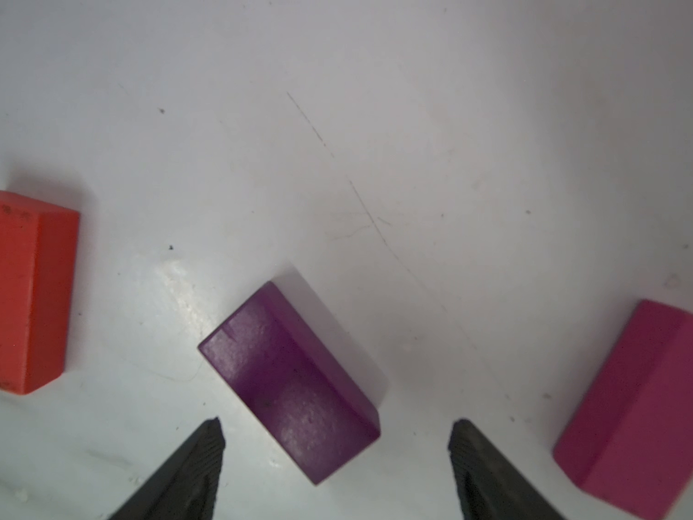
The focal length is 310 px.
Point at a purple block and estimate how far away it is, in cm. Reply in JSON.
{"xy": [285, 378], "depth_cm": 9.8}
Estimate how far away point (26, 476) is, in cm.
12.7
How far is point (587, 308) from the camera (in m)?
0.103
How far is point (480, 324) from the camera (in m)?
0.106
